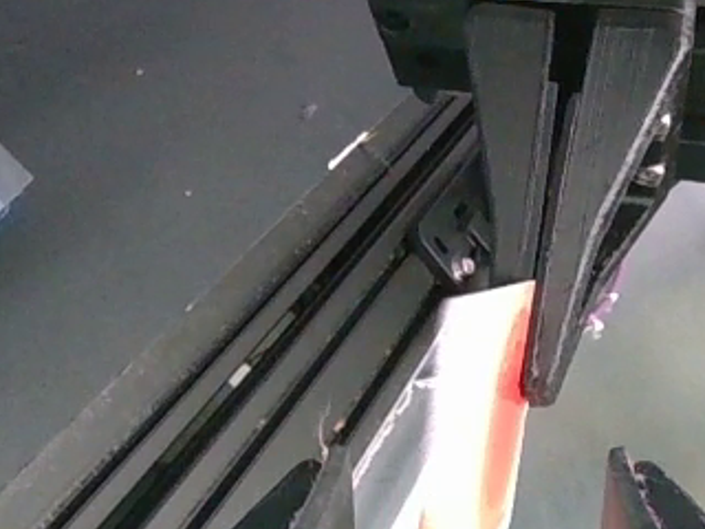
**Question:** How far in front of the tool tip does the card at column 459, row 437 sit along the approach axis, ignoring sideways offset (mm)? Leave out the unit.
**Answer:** 40

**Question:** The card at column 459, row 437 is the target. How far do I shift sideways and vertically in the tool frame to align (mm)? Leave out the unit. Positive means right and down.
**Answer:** (-3, 25)

